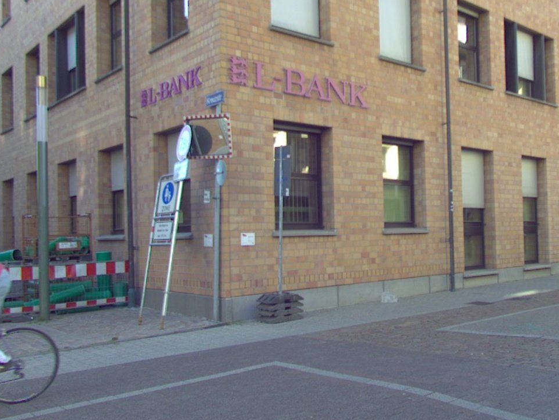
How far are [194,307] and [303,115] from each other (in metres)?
4.07

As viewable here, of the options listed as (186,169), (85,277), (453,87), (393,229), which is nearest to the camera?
(186,169)

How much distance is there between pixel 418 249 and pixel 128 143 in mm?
6832

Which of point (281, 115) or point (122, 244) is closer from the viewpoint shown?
point (281, 115)

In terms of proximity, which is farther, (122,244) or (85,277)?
(122,244)

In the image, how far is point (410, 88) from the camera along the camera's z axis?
13.3 metres

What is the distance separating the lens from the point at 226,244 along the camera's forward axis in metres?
10.0

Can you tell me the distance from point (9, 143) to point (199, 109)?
13043mm

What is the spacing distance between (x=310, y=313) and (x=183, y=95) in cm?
467

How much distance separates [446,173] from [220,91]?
670 centimetres

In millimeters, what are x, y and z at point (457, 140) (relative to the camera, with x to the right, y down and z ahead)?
(4530, -1710, 14439)

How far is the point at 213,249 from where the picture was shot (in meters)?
10.3

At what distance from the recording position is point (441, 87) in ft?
46.0

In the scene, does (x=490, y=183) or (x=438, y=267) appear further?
(x=490, y=183)

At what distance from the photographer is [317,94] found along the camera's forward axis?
1146 centimetres

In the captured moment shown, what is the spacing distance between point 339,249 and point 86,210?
6.98 metres

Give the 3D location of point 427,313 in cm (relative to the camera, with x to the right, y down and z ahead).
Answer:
(288, 194, 1106)

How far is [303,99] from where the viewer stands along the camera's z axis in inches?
442

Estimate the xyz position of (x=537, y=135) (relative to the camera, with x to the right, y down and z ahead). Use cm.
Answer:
(776, -218, 1694)

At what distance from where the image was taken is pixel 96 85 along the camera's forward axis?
47.6ft

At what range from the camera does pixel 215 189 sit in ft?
33.0

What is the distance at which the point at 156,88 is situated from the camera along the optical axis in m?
12.0

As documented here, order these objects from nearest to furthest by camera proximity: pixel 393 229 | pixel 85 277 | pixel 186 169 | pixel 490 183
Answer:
1. pixel 186 169
2. pixel 85 277
3. pixel 393 229
4. pixel 490 183
